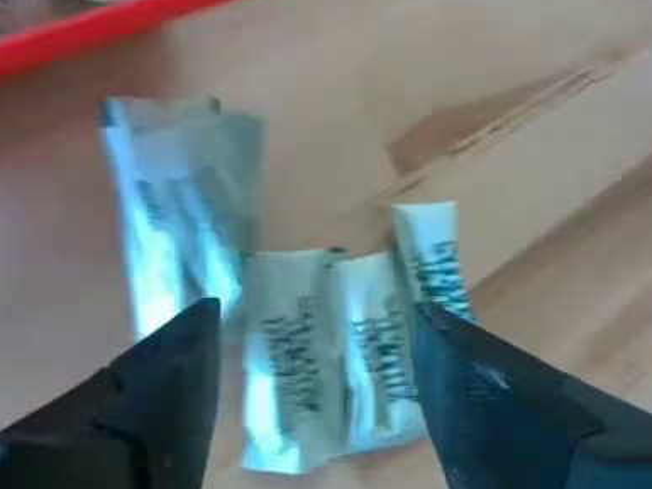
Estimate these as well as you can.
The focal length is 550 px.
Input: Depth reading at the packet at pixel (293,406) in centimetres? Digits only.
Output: 15.0
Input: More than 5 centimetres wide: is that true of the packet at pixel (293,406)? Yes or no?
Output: no
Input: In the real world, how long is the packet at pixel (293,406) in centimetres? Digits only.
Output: 6.2
